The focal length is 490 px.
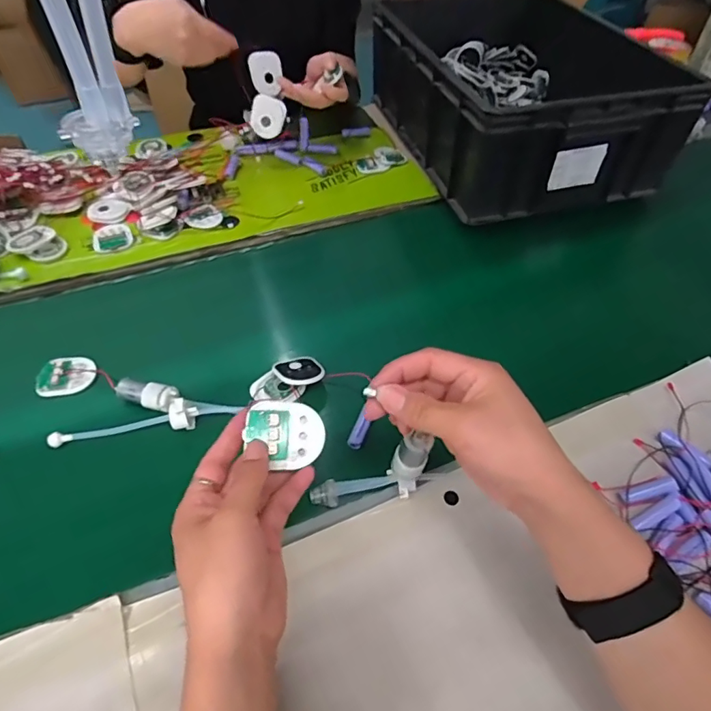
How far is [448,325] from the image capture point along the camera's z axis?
33.72 inches

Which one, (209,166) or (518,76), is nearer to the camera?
(209,166)

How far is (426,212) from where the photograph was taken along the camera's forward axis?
78.6cm

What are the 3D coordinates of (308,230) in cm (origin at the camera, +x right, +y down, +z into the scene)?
(-7.0, -18.6, 73.5)

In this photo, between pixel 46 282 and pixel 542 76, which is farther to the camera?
pixel 542 76

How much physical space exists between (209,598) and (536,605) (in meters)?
0.270

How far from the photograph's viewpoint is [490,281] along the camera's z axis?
0.789 metres

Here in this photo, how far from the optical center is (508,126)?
2.032 feet

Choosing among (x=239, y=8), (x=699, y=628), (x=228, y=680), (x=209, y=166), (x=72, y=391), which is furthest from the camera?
(x=239, y=8)

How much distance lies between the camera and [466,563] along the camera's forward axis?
0.425 meters

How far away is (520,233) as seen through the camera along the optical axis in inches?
28.91

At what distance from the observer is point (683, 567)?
412 mm

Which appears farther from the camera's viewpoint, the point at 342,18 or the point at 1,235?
the point at 342,18

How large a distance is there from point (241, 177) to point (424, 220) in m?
0.304

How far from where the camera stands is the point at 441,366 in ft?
1.089

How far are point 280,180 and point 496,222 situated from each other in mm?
346

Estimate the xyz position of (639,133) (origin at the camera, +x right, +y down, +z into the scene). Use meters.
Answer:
(0.400, -0.314, 0.683)

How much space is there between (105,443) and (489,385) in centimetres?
44.4

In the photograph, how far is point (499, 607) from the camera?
1.327ft

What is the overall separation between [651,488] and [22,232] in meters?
0.823

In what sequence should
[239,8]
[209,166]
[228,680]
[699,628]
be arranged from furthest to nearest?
1. [239,8]
2. [209,166]
3. [699,628]
4. [228,680]

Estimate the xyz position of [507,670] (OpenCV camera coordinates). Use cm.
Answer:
(11.5, 23.8, 37.4)

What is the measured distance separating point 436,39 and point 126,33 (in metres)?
0.587
